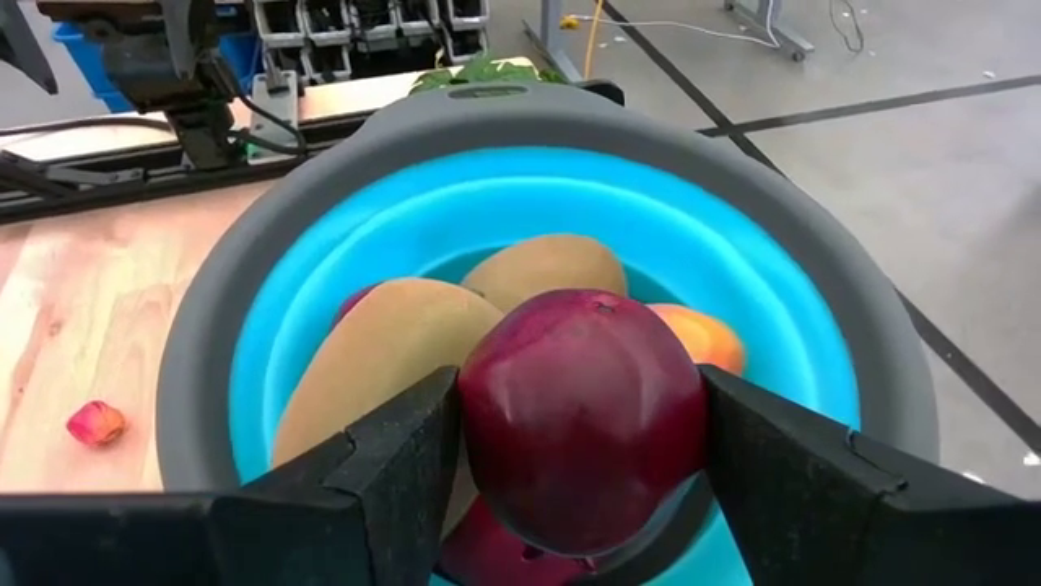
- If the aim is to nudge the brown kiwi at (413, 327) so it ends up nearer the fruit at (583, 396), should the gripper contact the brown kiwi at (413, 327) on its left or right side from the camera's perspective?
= left
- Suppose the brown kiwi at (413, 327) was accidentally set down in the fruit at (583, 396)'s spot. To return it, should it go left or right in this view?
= left
